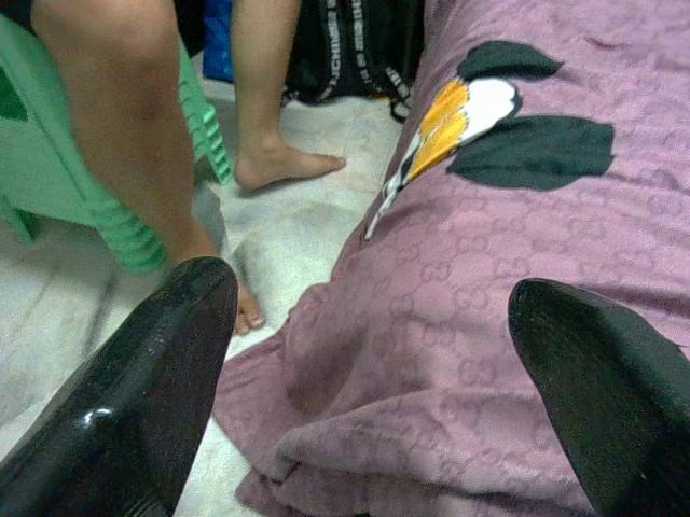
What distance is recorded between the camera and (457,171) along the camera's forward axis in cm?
28.4

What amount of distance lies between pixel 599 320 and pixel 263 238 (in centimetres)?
80.0

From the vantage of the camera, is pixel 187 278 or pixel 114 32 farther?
pixel 114 32

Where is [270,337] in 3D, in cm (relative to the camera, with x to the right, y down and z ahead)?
(-12.1, 12.1, 68.0)

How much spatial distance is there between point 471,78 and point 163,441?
1.352 feet

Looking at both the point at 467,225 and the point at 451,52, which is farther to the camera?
the point at 451,52

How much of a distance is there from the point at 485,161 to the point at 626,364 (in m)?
0.235

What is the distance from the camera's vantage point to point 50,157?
631 mm

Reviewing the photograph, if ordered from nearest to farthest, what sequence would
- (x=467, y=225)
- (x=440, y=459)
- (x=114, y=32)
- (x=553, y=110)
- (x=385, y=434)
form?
1. (x=440, y=459)
2. (x=385, y=434)
3. (x=467, y=225)
4. (x=553, y=110)
5. (x=114, y=32)

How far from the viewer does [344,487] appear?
29.4 centimetres

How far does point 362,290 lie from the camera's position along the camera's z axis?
25.8 cm

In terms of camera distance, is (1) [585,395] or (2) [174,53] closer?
(1) [585,395]

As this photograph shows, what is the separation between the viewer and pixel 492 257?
20.8 cm

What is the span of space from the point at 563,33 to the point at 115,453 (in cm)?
52.2

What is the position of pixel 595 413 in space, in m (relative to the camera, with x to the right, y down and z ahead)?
(0.041, 0.025, 0.072)

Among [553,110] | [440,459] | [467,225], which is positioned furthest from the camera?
[553,110]

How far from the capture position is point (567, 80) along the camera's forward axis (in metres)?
0.359

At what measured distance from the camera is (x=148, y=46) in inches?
15.22

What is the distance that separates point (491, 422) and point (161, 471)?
139mm

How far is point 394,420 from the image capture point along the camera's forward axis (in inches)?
7.46

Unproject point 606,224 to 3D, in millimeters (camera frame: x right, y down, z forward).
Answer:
(125, -17, 211)

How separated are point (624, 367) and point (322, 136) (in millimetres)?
1061

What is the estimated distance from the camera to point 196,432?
8.1cm
